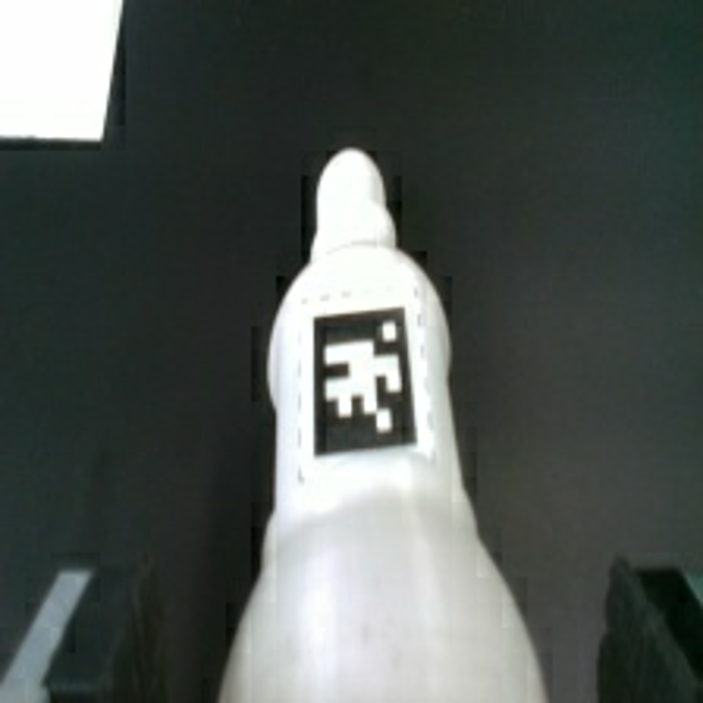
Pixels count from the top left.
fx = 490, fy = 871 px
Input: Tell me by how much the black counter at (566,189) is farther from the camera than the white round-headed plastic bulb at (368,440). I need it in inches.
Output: 3.4
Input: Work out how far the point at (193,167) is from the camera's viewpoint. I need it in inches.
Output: 6.5
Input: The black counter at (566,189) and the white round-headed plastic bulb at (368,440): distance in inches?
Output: 4.8
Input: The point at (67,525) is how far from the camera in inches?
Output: 5.0
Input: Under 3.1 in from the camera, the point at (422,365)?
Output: no
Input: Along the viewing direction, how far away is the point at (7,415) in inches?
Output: 5.3
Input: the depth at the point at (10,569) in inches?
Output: 4.8
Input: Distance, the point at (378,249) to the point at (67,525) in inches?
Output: 3.5
